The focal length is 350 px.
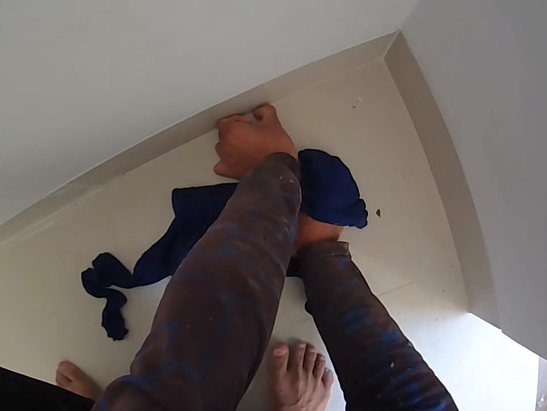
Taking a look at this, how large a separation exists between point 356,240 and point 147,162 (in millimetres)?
338

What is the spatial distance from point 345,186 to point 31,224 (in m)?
0.547

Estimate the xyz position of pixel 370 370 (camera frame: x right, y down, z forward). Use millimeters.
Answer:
(110, 179, 342)

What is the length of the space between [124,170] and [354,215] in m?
0.353

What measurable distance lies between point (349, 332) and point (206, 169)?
0.298 meters

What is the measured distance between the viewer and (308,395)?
478 mm

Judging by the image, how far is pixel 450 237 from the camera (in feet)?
1.678

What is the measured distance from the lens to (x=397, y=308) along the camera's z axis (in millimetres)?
515

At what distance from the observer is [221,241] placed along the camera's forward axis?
279 mm

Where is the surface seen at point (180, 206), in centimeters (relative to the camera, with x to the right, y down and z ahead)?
(-13.7, 0.1, 50.4)

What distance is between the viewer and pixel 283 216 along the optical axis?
1.120 ft

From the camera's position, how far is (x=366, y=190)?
1.685 feet

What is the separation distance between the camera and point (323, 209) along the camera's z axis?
1.492 ft

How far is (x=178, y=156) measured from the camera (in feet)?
1.626

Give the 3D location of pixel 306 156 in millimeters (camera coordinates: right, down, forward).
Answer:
(46, -67, 478)

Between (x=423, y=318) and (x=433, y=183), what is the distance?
217mm

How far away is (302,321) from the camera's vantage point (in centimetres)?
55.2

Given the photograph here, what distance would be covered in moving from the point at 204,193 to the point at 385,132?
0.961 ft
